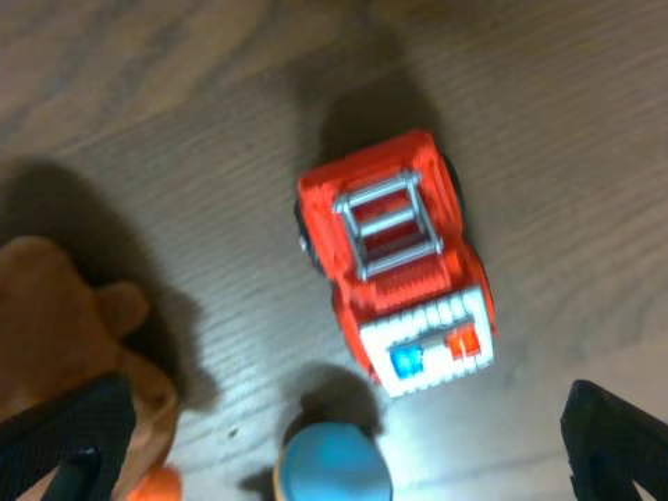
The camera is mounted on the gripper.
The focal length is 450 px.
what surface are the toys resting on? a wood-grain surface
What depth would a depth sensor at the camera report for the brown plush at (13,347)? 15.5 cm
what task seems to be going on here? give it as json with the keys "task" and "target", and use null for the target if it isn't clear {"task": "picking up or sorting small toys", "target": null}
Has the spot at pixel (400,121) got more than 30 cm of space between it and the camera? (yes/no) no
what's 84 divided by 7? 12
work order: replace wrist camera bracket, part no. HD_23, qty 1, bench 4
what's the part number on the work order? HD_23
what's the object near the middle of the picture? a red toy fire truck
